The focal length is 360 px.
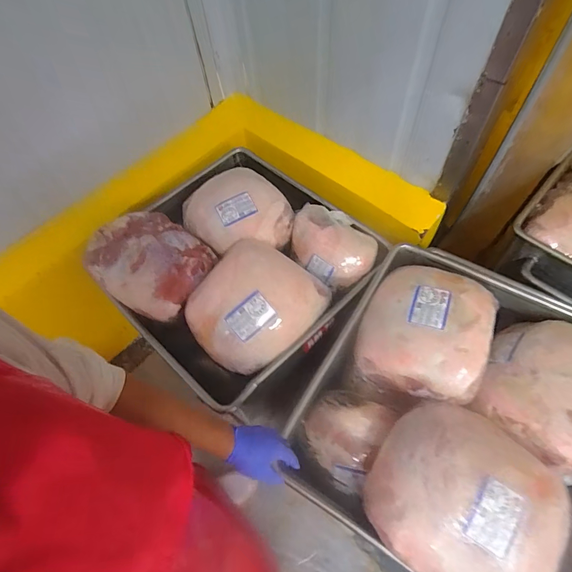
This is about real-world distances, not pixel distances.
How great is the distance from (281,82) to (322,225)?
824 millimetres

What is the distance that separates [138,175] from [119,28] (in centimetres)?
36.6

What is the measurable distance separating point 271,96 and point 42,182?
0.997 m

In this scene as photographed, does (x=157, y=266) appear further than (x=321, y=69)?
No

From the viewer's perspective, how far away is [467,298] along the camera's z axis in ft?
2.629

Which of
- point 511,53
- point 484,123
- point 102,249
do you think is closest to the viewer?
point 511,53

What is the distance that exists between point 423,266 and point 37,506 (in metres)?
0.905

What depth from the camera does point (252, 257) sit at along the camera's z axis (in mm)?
841

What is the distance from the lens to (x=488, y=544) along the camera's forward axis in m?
0.588

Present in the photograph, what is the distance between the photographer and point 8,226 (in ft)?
3.390

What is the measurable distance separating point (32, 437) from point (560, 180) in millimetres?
1424

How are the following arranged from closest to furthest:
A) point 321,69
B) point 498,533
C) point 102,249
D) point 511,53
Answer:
point 498,533, point 511,53, point 102,249, point 321,69

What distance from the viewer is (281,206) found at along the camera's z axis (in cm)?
106.2

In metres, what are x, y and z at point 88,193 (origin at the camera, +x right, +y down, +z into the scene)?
(-0.586, -0.274, 1.080)

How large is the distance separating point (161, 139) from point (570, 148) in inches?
47.08

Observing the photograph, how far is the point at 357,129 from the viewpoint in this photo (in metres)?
1.638

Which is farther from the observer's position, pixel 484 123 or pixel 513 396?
pixel 484 123

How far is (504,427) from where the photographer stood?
74.3cm

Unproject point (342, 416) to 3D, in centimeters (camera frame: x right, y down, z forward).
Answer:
(13.1, 30.0, 83.7)

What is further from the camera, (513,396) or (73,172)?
(73,172)

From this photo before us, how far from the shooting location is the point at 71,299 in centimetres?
104.6

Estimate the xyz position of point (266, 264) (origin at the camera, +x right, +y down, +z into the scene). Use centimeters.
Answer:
(-4.5, -5.0, 83.0)

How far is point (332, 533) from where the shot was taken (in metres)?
1.214
